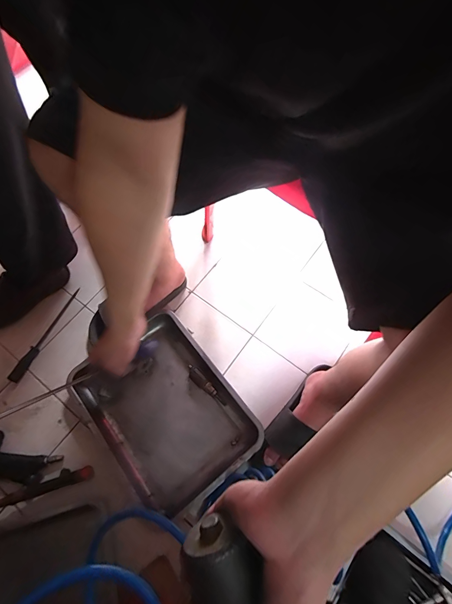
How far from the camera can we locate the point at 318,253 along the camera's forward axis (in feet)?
2.947

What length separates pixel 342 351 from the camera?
787 millimetres

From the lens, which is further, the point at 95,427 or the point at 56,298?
the point at 56,298

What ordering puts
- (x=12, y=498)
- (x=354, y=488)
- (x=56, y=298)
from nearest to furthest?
1. (x=354, y=488)
2. (x=12, y=498)
3. (x=56, y=298)

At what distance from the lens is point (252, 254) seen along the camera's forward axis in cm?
91.3

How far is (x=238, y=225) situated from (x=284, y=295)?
9.58 inches

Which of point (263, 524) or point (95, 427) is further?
point (95, 427)

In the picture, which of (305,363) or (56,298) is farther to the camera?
(56,298)

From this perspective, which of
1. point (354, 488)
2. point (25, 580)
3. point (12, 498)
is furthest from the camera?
point (12, 498)

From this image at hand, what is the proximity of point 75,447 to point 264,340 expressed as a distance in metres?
0.499

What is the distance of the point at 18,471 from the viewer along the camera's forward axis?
69.6 centimetres

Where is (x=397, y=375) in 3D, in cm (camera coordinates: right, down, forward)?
(11.9, 5.1, 22.5)

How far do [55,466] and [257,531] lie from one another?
671 mm

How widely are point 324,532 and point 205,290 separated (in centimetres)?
71.3

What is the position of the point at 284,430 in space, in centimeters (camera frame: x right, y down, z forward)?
(11.7, 25.9, 65.0)

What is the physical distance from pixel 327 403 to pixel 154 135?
539 mm

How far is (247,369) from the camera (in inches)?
30.60

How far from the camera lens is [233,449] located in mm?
706

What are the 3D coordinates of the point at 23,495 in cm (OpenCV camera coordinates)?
(-42.5, 40.5, 67.8)

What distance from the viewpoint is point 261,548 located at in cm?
20.4

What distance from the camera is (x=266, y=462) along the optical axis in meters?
0.658

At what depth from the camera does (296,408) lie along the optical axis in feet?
2.206

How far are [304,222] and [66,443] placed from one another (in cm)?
82.5
